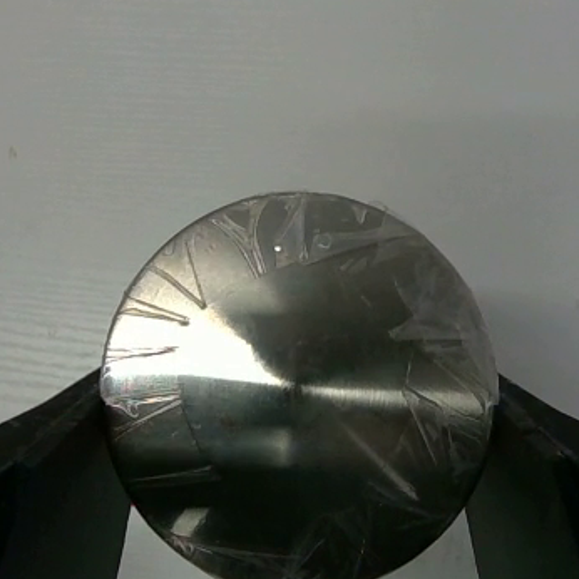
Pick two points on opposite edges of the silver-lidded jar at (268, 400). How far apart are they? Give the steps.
True size: about 6.6 cm
Edges: (111, 440), (489, 345)
Size in the image = sqrt((489 - 111)^2 + (440 - 345)^2) = 390 px
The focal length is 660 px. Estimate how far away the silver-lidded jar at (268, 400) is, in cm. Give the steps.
Distance from the camera = focal length * true size / size in the image = 660 * 6.6 / 390 = 11.2 cm
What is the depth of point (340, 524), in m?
0.109
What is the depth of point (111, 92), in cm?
28.2
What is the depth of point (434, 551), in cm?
25.1
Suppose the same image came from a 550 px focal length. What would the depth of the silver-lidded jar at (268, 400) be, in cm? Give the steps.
Distance from the camera = focal length * true size / size in the image = 550 * 6.6 / 390 = 9.3 cm
